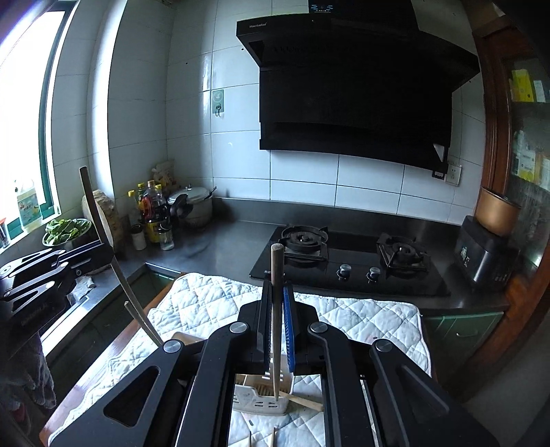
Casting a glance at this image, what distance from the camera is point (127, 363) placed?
0.323 m

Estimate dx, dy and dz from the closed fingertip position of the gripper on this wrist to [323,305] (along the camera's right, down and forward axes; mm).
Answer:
(131, 154, 407)

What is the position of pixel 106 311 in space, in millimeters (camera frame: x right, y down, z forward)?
(-593, 272, 538)

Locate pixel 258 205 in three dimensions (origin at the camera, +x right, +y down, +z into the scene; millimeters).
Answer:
(-79, -147, 1075)

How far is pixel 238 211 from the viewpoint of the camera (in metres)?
1.115

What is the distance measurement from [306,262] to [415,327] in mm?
448

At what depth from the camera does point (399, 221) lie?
36.03 inches

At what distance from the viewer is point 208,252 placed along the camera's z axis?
83.5 cm

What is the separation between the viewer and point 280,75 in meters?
0.713

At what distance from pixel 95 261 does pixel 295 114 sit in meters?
0.875

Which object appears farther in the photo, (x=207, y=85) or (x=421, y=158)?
(x=207, y=85)

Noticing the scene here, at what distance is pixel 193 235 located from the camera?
3.181 feet

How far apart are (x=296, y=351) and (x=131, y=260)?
2.998ft

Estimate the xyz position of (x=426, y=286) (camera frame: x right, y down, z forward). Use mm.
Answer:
(549, 187, 602)

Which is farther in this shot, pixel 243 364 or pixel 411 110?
pixel 411 110

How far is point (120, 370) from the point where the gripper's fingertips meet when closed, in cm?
46.1

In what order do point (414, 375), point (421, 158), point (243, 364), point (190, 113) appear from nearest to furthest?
point (414, 375) < point (243, 364) < point (421, 158) < point (190, 113)

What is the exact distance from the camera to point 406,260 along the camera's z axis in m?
0.708

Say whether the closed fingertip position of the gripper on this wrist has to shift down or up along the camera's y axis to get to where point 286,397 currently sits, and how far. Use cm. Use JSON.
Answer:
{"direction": "down", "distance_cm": 20.2}

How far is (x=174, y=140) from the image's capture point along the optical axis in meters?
1.055

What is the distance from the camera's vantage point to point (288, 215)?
1059 millimetres

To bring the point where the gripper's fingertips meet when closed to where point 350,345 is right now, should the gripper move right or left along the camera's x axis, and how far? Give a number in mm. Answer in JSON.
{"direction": "right", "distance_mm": 28}

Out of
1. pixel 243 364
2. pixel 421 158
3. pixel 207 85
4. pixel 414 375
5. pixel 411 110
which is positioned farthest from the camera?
pixel 207 85

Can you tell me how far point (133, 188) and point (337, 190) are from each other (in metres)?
1.028

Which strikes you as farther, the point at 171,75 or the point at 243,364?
the point at 171,75

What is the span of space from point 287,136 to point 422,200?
731 mm

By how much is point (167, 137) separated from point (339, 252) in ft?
3.754
